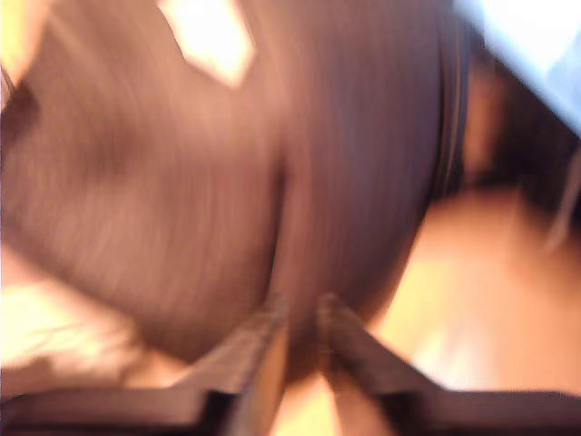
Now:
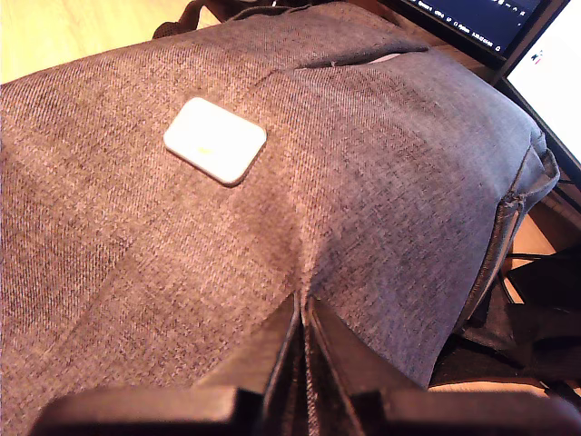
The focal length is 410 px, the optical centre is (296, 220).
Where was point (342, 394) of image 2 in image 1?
on the gripper
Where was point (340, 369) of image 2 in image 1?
on the gripper
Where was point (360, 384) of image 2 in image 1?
on the gripper
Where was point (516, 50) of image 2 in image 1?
out of view
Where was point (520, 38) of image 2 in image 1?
out of view
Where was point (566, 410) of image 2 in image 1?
on the gripper
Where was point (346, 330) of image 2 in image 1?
on the gripper
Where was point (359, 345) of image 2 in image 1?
on the gripper
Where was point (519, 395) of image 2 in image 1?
on the gripper
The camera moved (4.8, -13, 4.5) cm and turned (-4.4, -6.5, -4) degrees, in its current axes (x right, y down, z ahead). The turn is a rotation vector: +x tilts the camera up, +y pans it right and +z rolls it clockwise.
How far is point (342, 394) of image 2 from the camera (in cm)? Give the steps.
Same point in image 1: it moves with the camera, so can't triangulate
Depth: about 7.9 cm
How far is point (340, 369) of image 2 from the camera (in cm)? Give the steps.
Same point in image 1: it moves with the camera, so can't triangulate
Depth: about 8.5 cm
